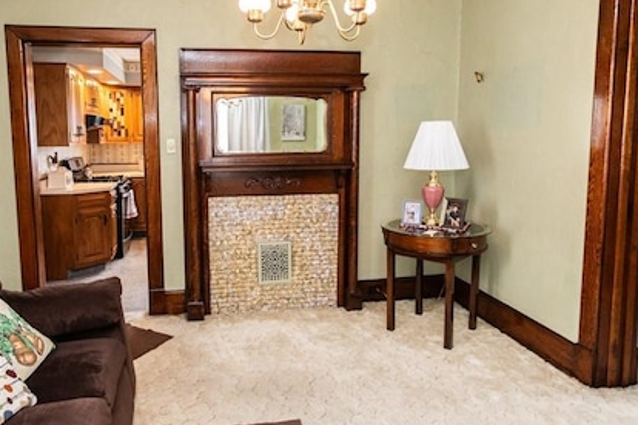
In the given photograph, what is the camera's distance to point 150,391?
2.61 m

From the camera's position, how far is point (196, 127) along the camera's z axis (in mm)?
3462

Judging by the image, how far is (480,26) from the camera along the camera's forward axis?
3701mm

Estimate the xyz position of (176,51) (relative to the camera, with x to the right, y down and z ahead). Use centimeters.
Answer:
(-105, -118, 341)

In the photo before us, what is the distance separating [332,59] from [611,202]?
6.69 ft

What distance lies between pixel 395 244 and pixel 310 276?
32.4 inches

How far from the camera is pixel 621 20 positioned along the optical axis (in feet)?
8.49

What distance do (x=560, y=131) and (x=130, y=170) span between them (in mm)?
5553

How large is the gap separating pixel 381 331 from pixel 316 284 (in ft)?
2.20

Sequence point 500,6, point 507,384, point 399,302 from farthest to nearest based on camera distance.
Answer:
point 399,302, point 500,6, point 507,384

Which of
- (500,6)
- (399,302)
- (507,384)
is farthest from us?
(399,302)

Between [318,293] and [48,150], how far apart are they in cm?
347

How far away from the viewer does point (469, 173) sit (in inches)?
157

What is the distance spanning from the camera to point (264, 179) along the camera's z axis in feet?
12.1

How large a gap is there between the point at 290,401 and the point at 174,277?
5.03ft

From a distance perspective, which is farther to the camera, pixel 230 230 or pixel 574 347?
pixel 230 230

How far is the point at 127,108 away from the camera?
6.81 metres

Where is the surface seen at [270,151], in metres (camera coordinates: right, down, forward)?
(-0.38, -0.47, 3.72)

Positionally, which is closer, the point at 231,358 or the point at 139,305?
the point at 231,358

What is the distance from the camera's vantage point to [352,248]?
12.8ft

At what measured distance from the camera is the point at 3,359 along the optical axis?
1719mm

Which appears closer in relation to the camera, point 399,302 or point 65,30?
point 65,30

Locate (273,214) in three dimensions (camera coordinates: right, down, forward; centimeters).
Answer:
(-36, 1, 377)
